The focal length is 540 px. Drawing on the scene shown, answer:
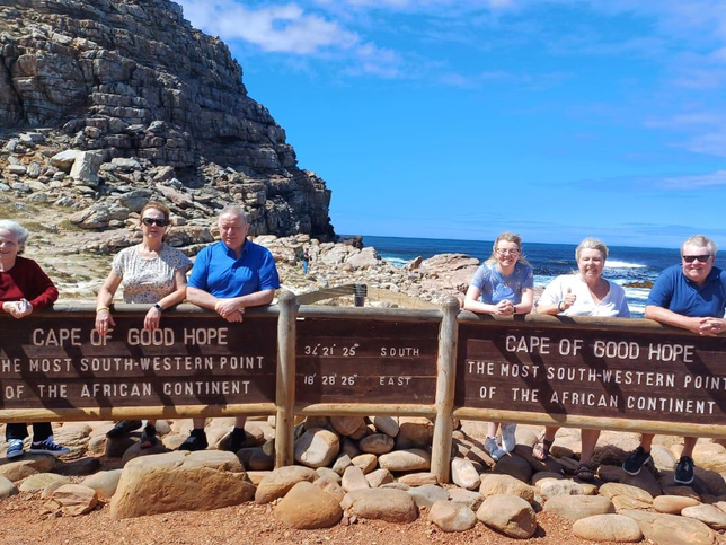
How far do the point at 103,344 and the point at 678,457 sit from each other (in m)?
6.06

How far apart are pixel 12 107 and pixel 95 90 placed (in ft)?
25.3

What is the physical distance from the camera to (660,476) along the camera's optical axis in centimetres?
524

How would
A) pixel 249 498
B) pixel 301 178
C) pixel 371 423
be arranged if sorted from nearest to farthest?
pixel 249 498 → pixel 371 423 → pixel 301 178

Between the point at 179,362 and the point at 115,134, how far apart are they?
2044 inches

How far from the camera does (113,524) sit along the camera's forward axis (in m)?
3.99

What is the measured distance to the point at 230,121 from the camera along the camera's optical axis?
69668mm

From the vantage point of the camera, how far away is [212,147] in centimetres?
6678

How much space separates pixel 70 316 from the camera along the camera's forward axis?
14.8ft

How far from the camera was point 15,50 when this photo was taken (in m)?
47.4

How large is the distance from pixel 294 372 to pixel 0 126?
5212 centimetres

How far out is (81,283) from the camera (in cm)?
1826

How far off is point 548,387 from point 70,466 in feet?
14.2

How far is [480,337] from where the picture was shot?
466cm

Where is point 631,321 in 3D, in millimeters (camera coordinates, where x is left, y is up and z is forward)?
(-2235, -403, 4460)

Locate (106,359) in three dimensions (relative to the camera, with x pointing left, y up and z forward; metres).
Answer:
(2.16, -0.73, 4.58)

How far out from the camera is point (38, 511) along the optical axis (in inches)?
165

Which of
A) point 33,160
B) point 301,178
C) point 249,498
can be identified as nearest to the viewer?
point 249,498

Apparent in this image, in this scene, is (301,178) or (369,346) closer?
(369,346)

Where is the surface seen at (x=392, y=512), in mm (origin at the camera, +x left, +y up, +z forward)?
(-228, -1829, 4117)

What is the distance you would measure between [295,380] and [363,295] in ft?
24.8

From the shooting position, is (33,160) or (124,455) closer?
(124,455)

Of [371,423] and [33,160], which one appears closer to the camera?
[371,423]
